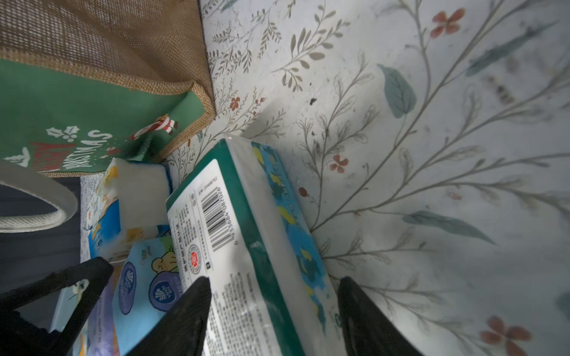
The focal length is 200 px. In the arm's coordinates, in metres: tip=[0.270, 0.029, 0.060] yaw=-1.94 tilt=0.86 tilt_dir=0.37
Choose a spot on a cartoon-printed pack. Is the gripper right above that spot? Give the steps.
Cartoon-printed pack: at (125, 214)
Where the gripper would land: (277, 288)
Error right in the image ~ -0.213 m
Error up in the image ~ 0.022 m
Image right, in the arm's axes = (cos(yaw), sin(yaw)) = (cos(-1.94), sin(-1.94)) = (-0.361, -0.933)
Image up, in the arm's axes = (-sin(yaw), cos(yaw)) = (0.933, -0.361)
Move = error right * image right + error up * image up = -0.213 * (-0.361, -0.933) + 0.022 * (0.933, -0.361) = (0.097, 0.191) m
Goal = tip + move = (0.270, 0.029) + (0.097, 0.191) = (0.367, 0.220) m
Distance to move = sqrt(0.097**2 + 0.191**2) = 0.214 m
Lined up (within 0.02 m)? 0.214 >= 0.02, so no
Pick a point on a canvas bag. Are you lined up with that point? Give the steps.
Canvas bag: at (105, 88)
Where the gripper would land: (277, 288)
Error right in the image ~ -0.146 m
Error up in the image ~ 0.123 m
Image right, in the arm's axes = (cos(yaw), sin(yaw)) = (cos(-1.94), sin(-1.94)) = (-0.361, -0.933)
Image up, in the arm's axes = (-sin(yaw), cos(yaw)) = (0.933, -0.361)
Move = error right * image right + error up * image up = -0.146 * (-0.361, -0.933) + 0.123 * (0.933, -0.361) = (0.167, 0.092) m
Goal = tip + move = (0.270, 0.029) + (0.167, 0.092) = (0.437, 0.121) m
Distance to move = sqrt(0.167**2 + 0.092**2) = 0.191 m
Lined up (within 0.02 m)? 0.191 >= 0.02, so no
